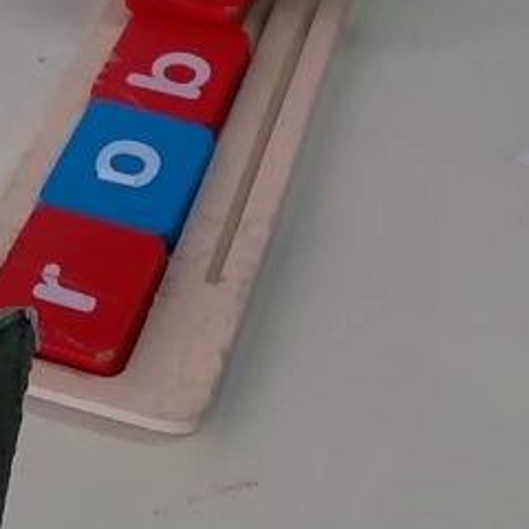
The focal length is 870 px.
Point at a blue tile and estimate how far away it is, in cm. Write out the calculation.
Location: (128, 170)
Endpoints: (67, 146), (196, 190)
Size in the image = sqrt((196 - 67)^2 + (190 - 146)^2) = 136 px
True size ≈ 3.0 cm
Distance from the camera = focal length * true size / size in the image = 870 * 3.0 / 136 = 19.2 cm
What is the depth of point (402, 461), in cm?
16.5
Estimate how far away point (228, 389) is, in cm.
17.2
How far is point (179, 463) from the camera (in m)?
0.16
